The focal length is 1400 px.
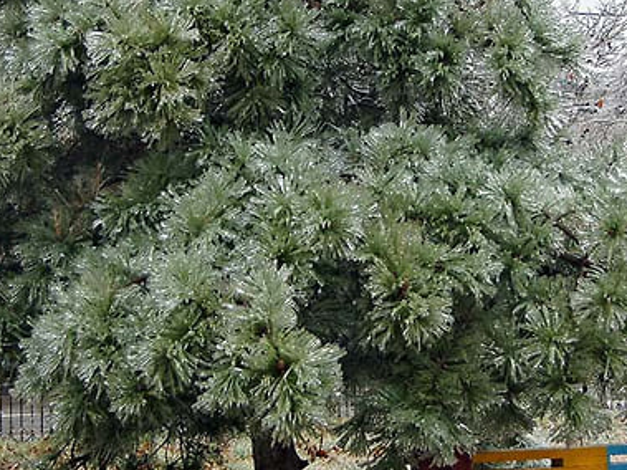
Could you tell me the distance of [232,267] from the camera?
5.35 meters

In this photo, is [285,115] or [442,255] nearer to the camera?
[442,255]

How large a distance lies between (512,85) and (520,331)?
1.13 metres

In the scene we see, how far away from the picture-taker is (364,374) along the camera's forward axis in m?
5.93

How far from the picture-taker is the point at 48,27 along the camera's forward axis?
611 cm

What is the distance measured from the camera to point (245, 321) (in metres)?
5.15

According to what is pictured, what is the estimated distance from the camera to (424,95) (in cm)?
635

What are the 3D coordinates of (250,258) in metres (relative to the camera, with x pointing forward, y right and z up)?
(5.34, -0.24, -0.09)

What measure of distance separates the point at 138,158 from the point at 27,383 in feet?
4.19

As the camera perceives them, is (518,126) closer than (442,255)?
No

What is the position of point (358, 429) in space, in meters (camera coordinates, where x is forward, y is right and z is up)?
(5.89, 0.19, -0.81)

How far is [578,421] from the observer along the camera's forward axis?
5709 millimetres

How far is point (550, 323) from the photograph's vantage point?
18.4ft

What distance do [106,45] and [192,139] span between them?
706 mm

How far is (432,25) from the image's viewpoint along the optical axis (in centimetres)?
619

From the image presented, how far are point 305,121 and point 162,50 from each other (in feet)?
2.66

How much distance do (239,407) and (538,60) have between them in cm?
212

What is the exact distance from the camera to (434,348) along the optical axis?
5.71 m

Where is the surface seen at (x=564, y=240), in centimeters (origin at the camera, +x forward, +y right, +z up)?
(600, 109, -3)

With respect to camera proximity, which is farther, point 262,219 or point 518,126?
point 518,126

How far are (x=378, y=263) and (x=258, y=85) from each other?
1.28m
